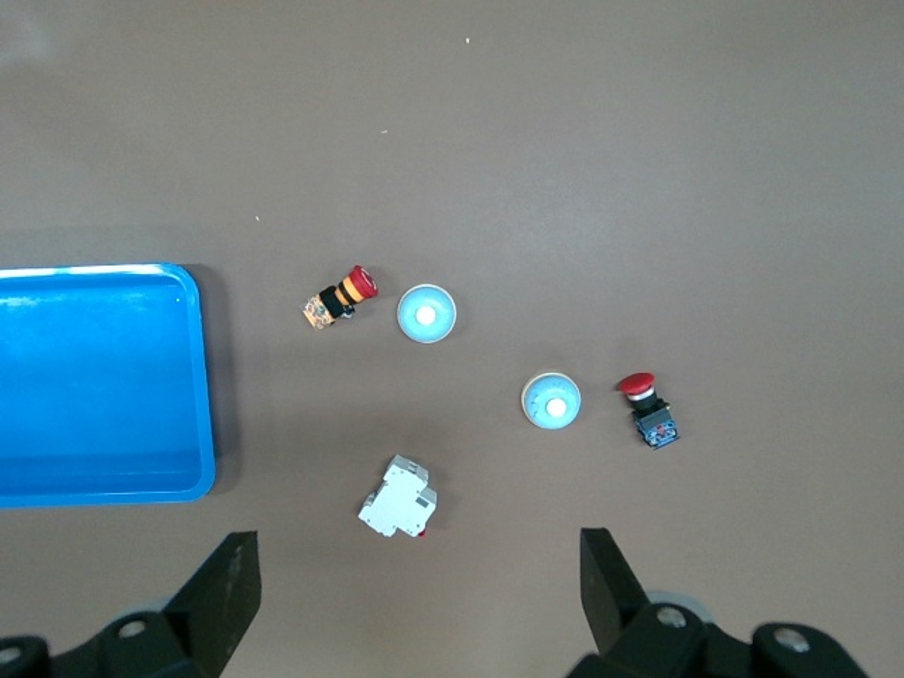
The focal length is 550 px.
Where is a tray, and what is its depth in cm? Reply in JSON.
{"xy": [105, 403], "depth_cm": 61.8}
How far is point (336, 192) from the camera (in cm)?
59.0
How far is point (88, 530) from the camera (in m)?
0.640
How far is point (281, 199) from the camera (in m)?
0.592
